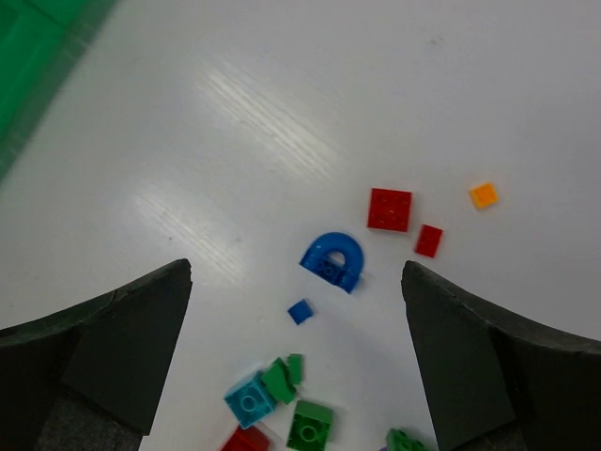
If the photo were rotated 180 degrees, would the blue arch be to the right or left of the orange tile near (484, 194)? Right
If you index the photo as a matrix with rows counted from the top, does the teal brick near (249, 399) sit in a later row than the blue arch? Yes
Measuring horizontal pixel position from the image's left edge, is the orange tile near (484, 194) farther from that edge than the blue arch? Yes
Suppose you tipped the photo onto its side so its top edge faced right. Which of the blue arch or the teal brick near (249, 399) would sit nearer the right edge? The blue arch
